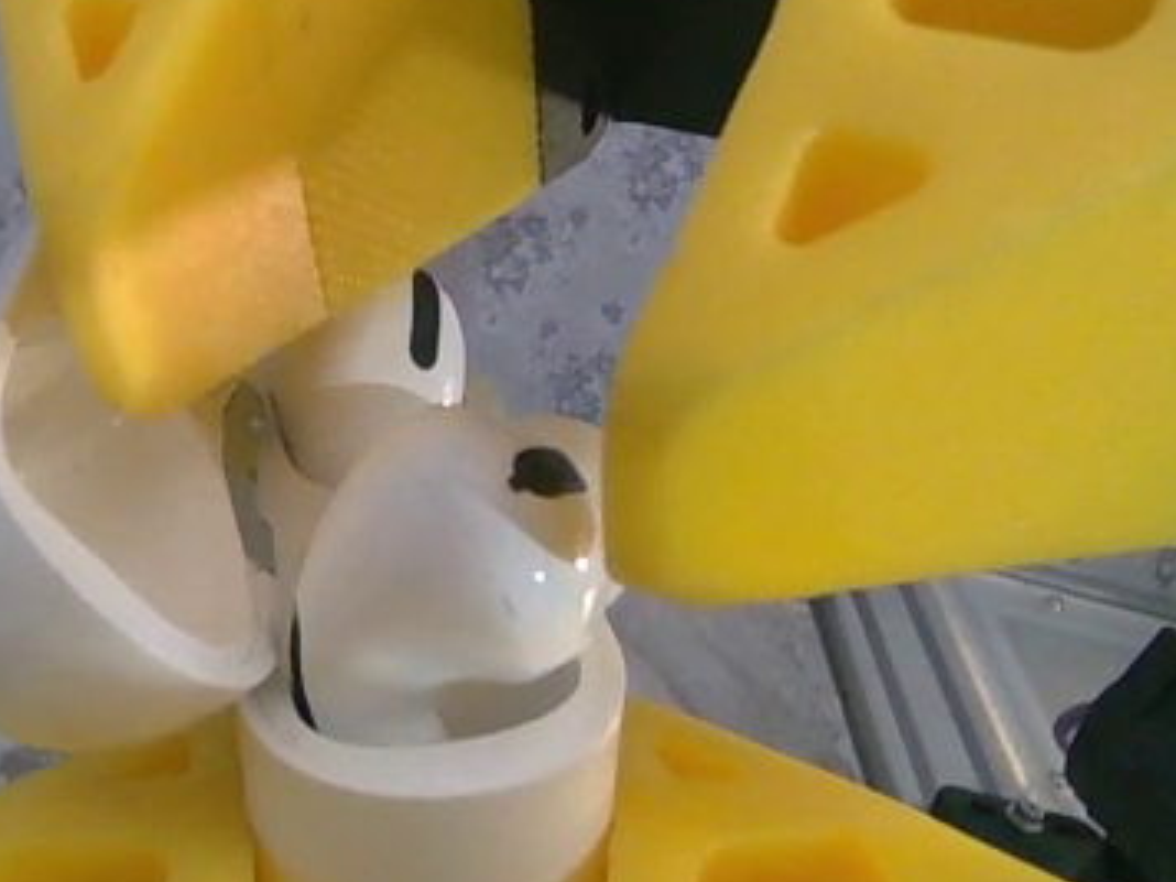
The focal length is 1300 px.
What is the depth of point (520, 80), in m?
0.11
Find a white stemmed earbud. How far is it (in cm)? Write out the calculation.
Pixel: (450, 589)
Endpoints: (436, 411), (459, 734)
Span in pixels = sqrt((459 - 436)**2 + (734 - 411)**2) = 324 px
Actual span ~ 1.7 cm
Distance = focal length * actual span / span in pixels = 1300 * 1.7 / 324 = 6.8 cm
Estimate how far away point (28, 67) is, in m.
0.07
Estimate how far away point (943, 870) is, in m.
0.07
